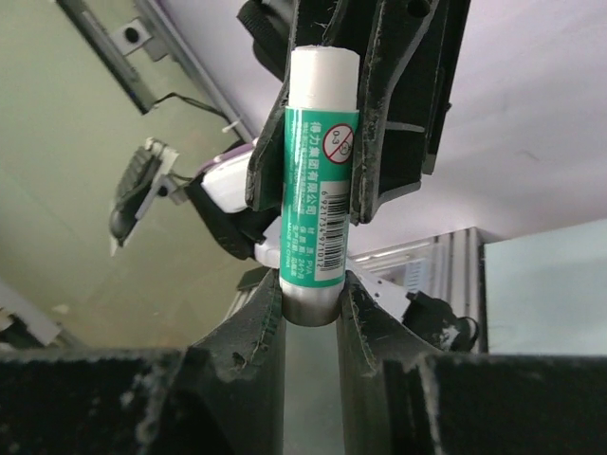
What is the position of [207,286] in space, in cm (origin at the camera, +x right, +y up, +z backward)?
(-31.4, -19.4, -134.4)

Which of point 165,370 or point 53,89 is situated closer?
point 165,370

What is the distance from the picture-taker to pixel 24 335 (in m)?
0.86

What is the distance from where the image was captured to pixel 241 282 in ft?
3.30

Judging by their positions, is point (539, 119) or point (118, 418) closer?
point (118, 418)

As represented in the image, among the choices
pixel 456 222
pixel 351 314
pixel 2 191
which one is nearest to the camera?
pixel 351 314

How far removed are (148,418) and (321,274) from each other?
81 millimetres

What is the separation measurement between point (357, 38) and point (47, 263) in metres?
1.70

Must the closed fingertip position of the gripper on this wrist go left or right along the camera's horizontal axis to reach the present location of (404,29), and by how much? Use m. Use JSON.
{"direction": "right", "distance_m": 0.028}

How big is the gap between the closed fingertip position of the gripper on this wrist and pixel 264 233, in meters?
0.36

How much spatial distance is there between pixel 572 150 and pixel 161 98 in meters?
0.67

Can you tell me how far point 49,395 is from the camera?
0.108 ft

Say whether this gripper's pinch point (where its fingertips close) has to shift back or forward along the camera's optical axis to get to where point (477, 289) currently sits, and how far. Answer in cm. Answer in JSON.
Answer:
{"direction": "forward", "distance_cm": 47.3}

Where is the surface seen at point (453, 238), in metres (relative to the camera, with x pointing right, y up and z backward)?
(0.275, -0.020, -0.737)

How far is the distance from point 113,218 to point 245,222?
0.854ft

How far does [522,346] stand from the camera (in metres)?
0.52

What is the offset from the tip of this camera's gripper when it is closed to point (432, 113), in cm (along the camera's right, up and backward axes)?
(4.9, 6.4, -1.5)

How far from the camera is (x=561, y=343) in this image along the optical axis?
490 millimetres

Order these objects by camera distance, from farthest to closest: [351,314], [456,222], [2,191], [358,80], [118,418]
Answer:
[2,191]
[456,222]
[358,80]
[351,314]
[118,418]

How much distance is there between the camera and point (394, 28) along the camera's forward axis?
0.415ft

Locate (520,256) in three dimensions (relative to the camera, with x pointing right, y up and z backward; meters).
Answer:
(0.339, -0.045, -0.626)

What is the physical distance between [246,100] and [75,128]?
2.068ft

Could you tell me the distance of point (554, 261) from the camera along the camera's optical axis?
58.6cm

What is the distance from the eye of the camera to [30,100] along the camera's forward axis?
1.05 metres

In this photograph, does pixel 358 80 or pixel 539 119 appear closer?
pixel 358 80

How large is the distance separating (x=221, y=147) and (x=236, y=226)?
30.8 centimetres

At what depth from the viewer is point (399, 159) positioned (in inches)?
6.33
